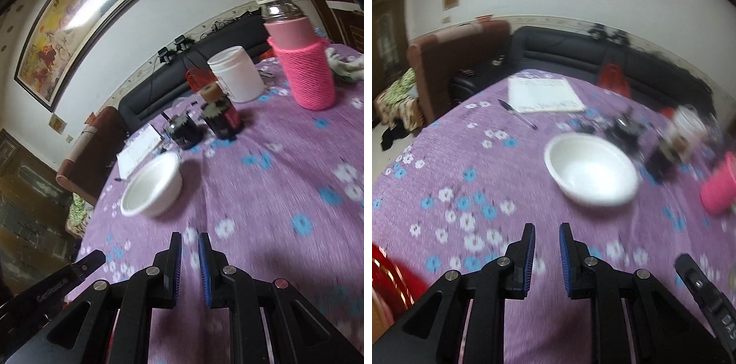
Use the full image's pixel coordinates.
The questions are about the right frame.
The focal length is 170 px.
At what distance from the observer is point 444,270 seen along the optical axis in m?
0.157

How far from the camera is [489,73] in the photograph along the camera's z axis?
101.8 centimetres

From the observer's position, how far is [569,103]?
384 mm

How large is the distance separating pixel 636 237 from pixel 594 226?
68 mm

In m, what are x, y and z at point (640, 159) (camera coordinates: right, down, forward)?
(0.174, -0.044, 0.312)

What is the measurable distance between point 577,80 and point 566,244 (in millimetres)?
532

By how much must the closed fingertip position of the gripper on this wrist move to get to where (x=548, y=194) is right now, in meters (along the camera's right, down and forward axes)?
(-0.002, -0.018, 0.110)

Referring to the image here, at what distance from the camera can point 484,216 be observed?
0.684 feet

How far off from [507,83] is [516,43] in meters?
1.085

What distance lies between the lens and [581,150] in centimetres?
26.6

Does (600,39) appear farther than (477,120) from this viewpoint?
Yes

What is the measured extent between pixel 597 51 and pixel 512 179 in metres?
1.235

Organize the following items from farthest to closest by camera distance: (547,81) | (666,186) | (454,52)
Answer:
1. (454,52)
2. (547,81)
3. (666,186)

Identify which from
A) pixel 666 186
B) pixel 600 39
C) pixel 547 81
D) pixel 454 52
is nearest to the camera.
pixel 666 186

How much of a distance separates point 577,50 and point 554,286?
53.95 inches

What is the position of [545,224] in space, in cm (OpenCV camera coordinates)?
(-1.1, 5.4, 21.5)

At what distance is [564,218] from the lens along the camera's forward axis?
0.224 metres

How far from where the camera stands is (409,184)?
0.210 m

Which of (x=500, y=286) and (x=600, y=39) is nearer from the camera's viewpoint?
(x=500, y=286)

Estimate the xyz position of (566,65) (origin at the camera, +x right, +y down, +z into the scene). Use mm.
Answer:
(106, -867, 1077)

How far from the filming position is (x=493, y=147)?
10.94 inches

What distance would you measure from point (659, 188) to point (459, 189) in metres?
0.336

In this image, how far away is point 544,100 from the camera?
38.1 centimetres

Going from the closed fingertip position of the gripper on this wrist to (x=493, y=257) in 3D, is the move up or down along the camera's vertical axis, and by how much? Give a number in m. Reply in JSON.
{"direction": "down", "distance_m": 0.053}

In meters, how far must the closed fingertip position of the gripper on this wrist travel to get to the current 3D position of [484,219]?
0.114

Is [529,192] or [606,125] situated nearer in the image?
[529,192]

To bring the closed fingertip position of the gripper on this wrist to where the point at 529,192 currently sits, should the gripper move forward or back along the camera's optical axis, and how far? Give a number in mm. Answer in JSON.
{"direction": "forward", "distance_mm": 109}
